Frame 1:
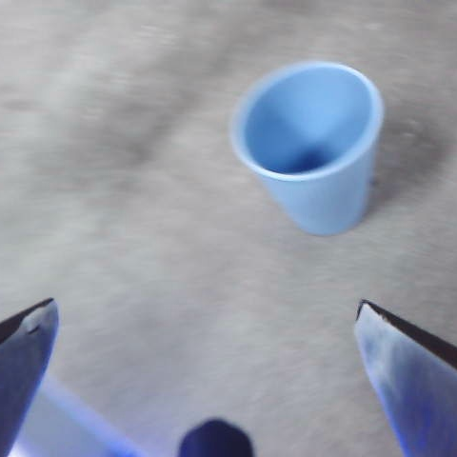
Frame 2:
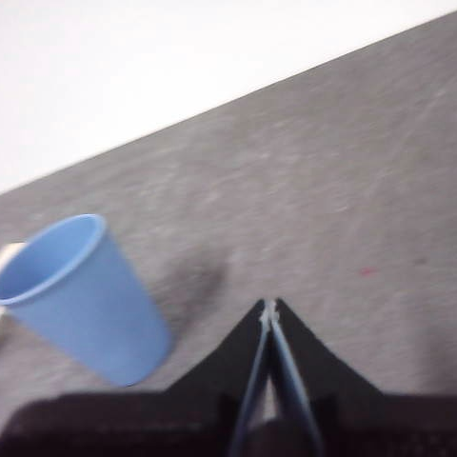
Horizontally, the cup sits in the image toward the left.
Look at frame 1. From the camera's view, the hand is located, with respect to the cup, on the left.
